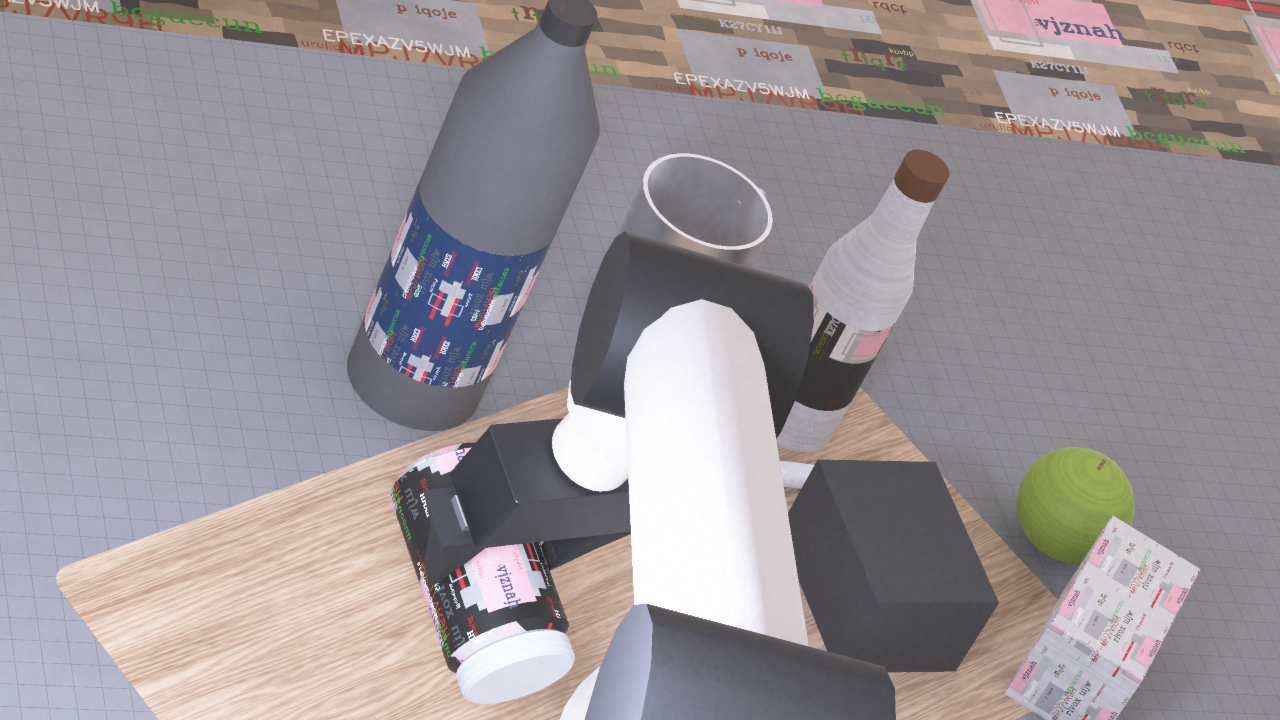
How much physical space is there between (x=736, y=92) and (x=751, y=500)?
7.012ft

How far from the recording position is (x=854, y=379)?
2134mm

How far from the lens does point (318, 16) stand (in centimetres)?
331.7

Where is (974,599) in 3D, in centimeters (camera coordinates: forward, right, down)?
(202.6, 20.5, 14.7)

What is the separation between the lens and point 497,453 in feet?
5.482

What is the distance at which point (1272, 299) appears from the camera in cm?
248.0

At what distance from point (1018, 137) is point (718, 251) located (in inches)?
18.63

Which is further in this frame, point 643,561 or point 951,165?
point 951,165

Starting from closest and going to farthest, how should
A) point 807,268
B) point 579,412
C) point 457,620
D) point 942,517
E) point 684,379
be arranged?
point 684,379, point 579,412, point 457,620, point 942,517, point 807,268

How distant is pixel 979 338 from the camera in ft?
7.625

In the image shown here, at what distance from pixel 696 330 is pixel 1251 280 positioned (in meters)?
1.047

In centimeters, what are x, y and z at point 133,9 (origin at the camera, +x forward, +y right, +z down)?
(322.4, -49.4, -34.2)

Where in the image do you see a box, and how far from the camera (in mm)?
[889, 565], 2021 mm

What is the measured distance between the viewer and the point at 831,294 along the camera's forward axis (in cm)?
209.2

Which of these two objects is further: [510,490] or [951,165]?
[951,165]

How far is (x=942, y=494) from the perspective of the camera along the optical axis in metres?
2.085

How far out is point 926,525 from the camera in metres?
2.059

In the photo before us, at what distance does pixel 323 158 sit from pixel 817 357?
14.38 inches
